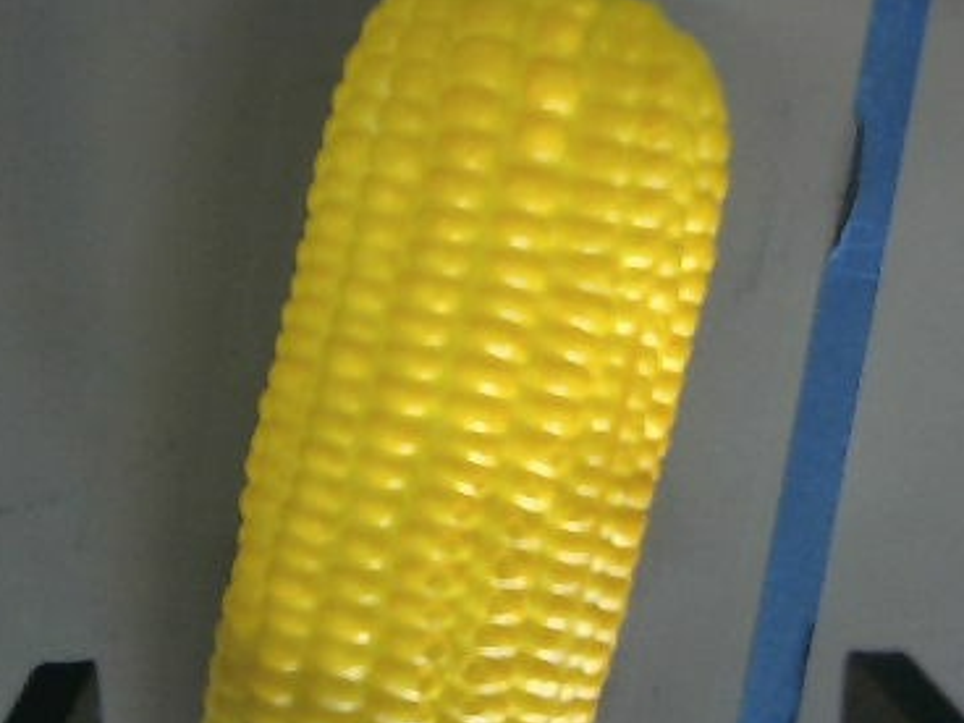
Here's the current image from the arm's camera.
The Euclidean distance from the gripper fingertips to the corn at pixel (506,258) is 6.3 cm.
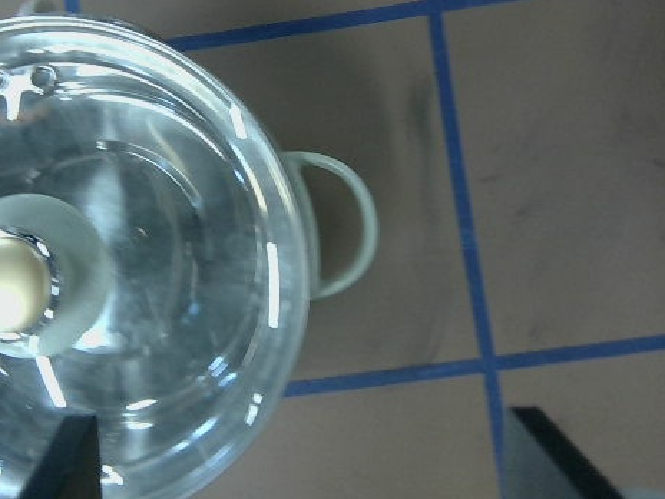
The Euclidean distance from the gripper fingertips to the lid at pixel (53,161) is 23.3 cm.
